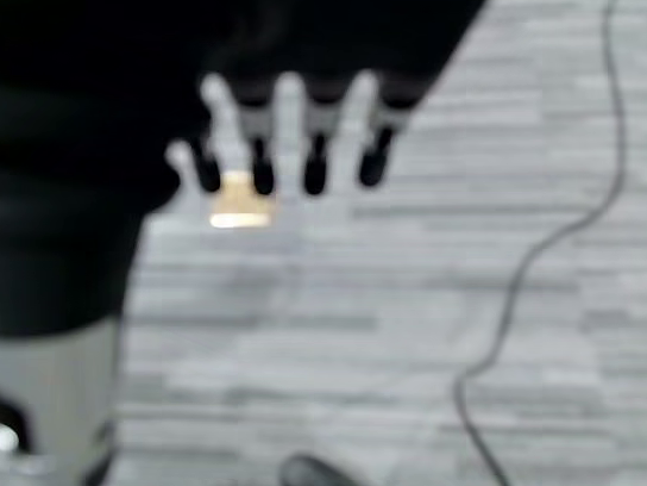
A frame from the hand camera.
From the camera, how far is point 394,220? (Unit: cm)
65 cm

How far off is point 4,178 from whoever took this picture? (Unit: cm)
8 cm

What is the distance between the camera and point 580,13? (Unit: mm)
819 mm

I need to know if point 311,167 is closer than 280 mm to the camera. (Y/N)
Y

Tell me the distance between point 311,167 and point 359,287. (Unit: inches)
18 in

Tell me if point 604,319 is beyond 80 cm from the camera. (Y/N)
N

